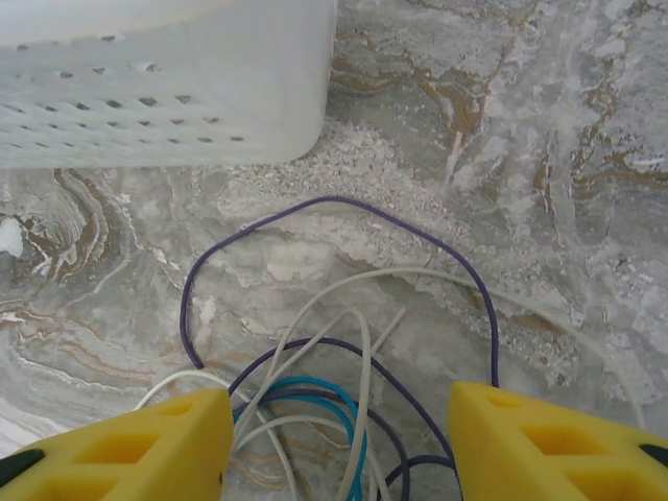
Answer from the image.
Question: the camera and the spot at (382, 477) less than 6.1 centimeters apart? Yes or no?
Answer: no

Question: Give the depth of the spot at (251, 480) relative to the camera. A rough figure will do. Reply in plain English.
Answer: Around 13 centimeters.

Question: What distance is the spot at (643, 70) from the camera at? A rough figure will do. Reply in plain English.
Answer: 15 centimeters from the camera.

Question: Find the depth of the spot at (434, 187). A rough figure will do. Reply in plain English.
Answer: 15 centimeters, roughly.

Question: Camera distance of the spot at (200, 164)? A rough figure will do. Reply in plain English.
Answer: 16 centimeters or so.

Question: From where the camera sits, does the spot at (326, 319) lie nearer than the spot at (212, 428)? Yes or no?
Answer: no

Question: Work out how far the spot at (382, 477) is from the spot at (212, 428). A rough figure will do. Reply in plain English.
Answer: Roughly 6 centimeters.

